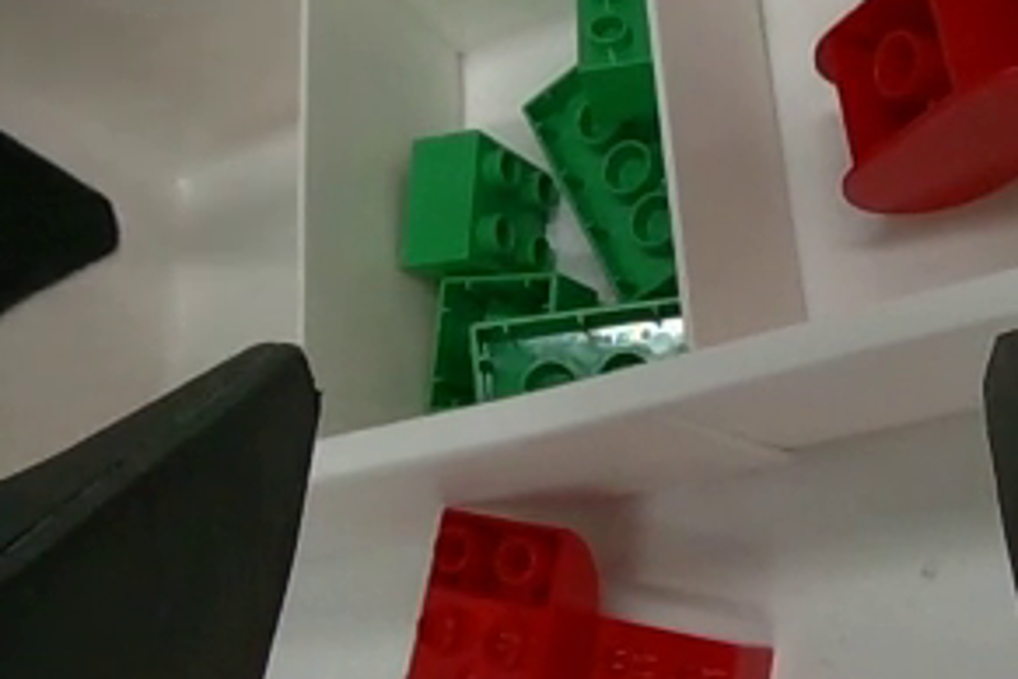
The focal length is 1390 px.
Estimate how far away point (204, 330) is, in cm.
38.4
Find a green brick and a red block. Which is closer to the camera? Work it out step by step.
Green brick: at (474, 197), depth ≈ 30.9 cm
Red block: at (974, 64), depth ≈ 25.0 cm
Compare the depths: 25.0 < 30.9
Answer: red block
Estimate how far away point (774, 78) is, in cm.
32.0
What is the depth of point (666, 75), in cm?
26.1
